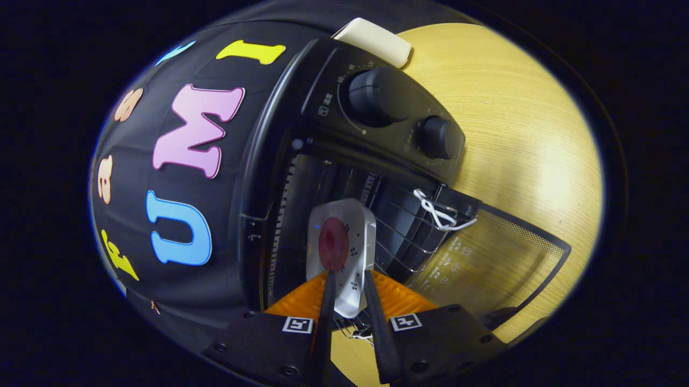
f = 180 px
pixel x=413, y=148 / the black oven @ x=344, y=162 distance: 2.0 inches
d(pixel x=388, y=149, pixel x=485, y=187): 5.4 inches
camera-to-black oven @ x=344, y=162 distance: 3.7 inches
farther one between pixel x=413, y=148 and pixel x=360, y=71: pixel x=413, y=148
